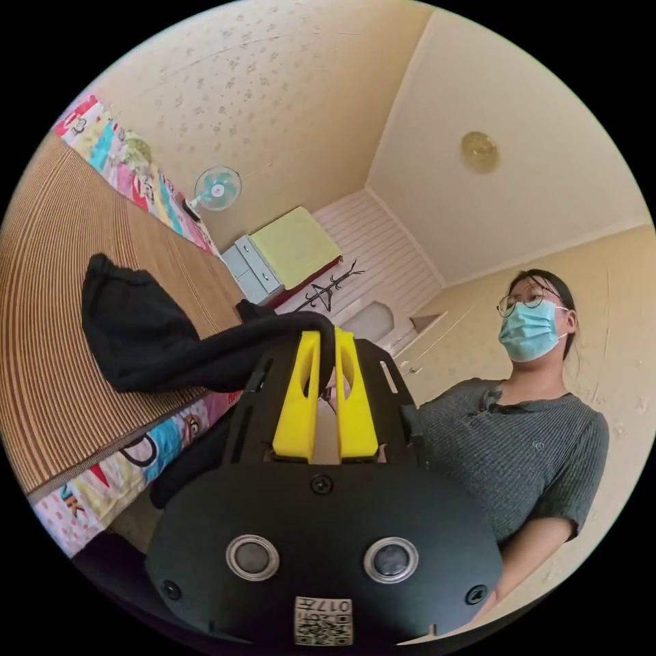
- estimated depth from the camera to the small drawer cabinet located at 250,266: 1959 millimetres
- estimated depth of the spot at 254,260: 1956 millimetres
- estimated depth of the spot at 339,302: 2437 millimetres
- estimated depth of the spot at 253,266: 1962 millimetres
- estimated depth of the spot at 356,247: 2460 millimetres
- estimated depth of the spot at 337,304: 2435 millimetres
